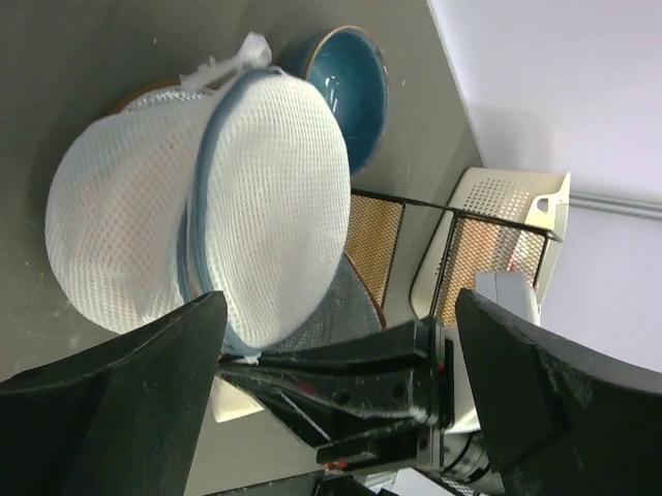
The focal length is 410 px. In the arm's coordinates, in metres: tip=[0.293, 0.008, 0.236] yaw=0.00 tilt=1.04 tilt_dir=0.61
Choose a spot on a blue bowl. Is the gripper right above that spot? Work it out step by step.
Blue bowl: at (341, 61)
Where the gripper would land: (218, 260)
Gap right in the image ~ 0.252 m
Gap up in the image ~ 0.107 m
Image right, in the arm's axes = (cos(yaw), sin(yaw)) = (cos(0.00), sin(0.00)) = (1.000, 0.000)
Image up, in the arm's axes = (-sin(yaw), cos(yaw)) = (0.000, 1.000)
Move = gap right * image right + gap up * image up = 0.252 * (1.000, 0.000) + 0.107 * (0.000, 1.000) = (0.252, 0.107) m
New position = tip + move = (0.293, 0.008) + (0.252, 0.107) = (0.545, 0.115) m
Distance to move = sqrt(0.252**2 + 0.107**2) = 0.274 m
Lined up (within 0.02 m)? 0.274 >= 0.02, so no
